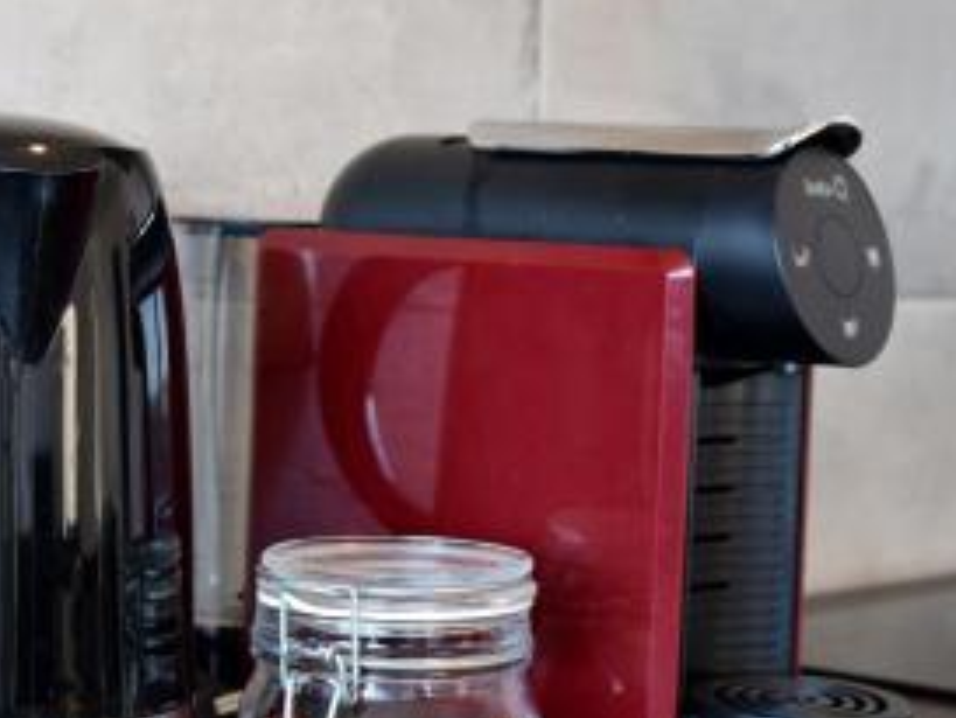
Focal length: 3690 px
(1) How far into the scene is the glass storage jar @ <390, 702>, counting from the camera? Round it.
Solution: I'd say 1.2 m.
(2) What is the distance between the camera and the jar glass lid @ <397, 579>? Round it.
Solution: Roughly 1.2 m from the viewpoint.
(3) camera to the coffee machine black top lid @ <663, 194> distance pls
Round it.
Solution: Roughly 1.3 m.
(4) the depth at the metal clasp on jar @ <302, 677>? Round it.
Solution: About 1.2 m from the camera.
